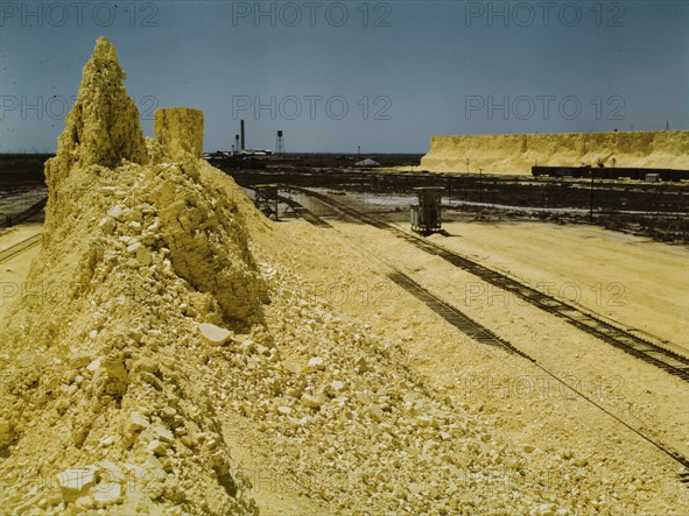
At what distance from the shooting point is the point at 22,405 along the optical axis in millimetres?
5442

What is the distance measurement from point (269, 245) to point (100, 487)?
1492 cm

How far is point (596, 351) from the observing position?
13.4 metres

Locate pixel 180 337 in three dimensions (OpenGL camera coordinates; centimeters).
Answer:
(-191, -92, -688)

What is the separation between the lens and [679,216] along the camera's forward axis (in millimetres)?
37250

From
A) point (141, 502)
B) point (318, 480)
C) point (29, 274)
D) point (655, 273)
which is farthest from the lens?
point (655, 273)

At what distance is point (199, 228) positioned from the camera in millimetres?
8233

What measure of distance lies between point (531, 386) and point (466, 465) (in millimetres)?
4265

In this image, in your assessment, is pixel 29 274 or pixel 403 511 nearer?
pixel 403 511

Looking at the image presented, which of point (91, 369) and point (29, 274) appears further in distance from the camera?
point (29, 274)

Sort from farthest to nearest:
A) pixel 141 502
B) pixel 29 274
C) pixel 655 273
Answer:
1. pixel 655 273
2. pixel 29 274
3. pixel 141 502

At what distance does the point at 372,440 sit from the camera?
7.24 m

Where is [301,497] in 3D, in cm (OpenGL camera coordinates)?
(-42, -232, -570)

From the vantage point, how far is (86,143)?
9.92 meters

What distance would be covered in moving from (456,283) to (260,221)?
24.7ft

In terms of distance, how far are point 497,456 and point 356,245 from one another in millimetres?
19126

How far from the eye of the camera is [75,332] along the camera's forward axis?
6196 millimetres

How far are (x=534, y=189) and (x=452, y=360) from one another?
48.1m

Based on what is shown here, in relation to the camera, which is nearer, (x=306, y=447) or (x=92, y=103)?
(x=306, y=447)

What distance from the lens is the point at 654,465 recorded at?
354 inches

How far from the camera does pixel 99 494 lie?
416cm

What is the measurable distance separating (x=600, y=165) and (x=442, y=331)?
65.0m

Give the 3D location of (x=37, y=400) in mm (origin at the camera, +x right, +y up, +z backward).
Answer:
(-2839, -1317, -5477)
